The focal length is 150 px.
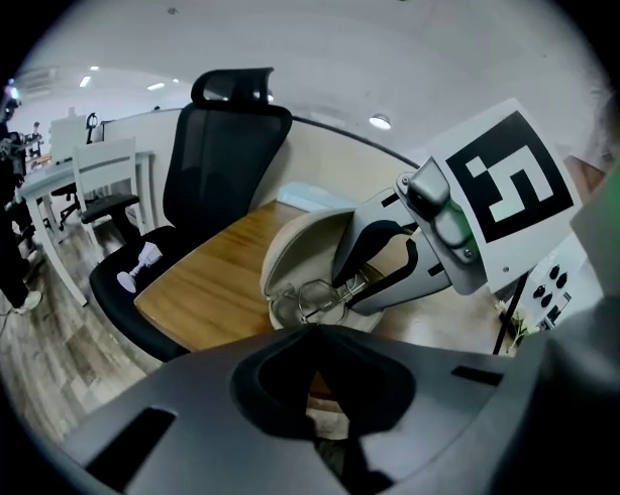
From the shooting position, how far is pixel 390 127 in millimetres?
502

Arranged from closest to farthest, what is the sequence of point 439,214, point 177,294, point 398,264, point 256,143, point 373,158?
point 439,214, point 177,294, point 398,264, point 256,143, point 373,158

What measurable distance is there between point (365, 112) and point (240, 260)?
0.728 m

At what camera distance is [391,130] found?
19.97 inches

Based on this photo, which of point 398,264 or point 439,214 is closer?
point 439,214

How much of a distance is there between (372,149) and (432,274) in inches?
22.82

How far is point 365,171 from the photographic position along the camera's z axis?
54.1 centimetres

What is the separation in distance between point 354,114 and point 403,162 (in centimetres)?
28.5

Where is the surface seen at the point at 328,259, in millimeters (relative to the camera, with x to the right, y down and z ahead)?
(20, 13, 164)

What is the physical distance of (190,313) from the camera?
11.3cm

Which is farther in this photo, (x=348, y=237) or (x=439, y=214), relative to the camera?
(x=348, y=237)

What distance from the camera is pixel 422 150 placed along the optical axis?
51.0 cm

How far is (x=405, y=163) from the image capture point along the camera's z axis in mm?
498

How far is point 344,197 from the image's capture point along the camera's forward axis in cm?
57.1

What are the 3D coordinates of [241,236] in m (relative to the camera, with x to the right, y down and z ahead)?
(-0.107, -0.018, 0.229)

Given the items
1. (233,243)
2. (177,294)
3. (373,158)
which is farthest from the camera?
(373,158)

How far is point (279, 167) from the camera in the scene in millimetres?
584

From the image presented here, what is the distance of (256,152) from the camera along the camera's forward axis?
45.1 centimetres

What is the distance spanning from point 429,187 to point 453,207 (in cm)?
2.1

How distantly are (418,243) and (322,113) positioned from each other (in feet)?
2.261

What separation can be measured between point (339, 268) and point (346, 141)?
22.01 inches

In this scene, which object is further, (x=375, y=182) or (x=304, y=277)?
(x=375, y=182)

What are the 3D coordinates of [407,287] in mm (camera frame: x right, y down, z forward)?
(84, 35, 115)
